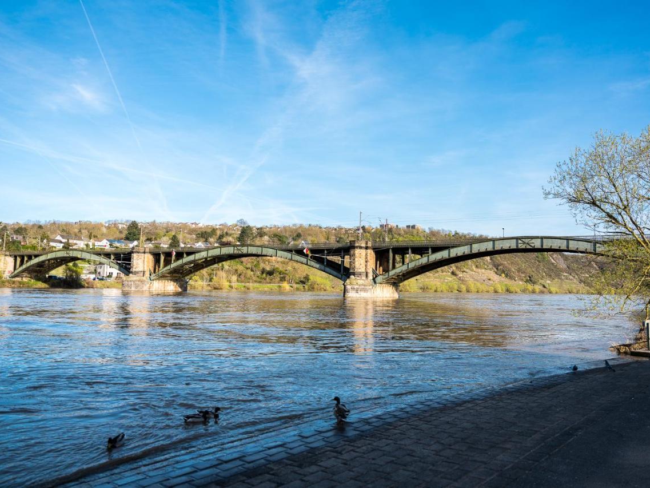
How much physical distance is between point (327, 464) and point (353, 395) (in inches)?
200

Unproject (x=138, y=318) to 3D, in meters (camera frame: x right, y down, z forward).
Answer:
(-13.16, 5.27, 34.29)

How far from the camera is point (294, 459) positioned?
20.0ft

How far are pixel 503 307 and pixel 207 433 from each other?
5747 centimetres

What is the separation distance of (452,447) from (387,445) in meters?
0.88

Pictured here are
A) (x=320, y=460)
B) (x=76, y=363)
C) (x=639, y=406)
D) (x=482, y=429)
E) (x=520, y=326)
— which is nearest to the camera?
(x=320, y=460)

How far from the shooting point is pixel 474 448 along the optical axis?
6352mm

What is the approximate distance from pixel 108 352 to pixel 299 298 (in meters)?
54.7

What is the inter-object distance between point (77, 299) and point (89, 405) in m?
53.9

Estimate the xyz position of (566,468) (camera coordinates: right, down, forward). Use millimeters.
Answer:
(2817, 2618, 5518)

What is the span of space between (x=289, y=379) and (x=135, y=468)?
7048 mm

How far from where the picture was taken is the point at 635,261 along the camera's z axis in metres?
20.8

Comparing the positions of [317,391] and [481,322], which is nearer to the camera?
[317,391]

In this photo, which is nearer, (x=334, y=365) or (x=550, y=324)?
(x=334, y=365)

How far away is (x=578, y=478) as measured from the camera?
5.22m

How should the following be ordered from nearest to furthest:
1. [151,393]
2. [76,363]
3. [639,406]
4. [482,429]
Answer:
[482,429] → [639,406] → [151,393] → [76,363]

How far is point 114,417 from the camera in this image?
29.7 feet

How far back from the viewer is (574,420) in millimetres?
7755

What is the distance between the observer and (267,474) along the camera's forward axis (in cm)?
552

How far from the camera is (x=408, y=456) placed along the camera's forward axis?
610 cm

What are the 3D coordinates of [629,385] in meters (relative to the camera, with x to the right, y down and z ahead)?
(6.96, 3.24, 10.81)

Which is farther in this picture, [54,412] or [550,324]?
[550,324]

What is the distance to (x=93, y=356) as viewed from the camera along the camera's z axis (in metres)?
16.9
